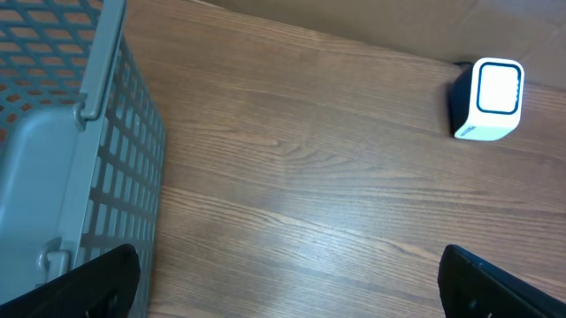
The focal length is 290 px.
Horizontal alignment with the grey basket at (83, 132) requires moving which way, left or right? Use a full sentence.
The lateral correction needed for the grey basket is to the left.

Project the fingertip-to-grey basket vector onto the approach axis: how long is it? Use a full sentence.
The forward offset of the grey basket from the gripper's fingertips along the approach axis is 12.5 centimetres.

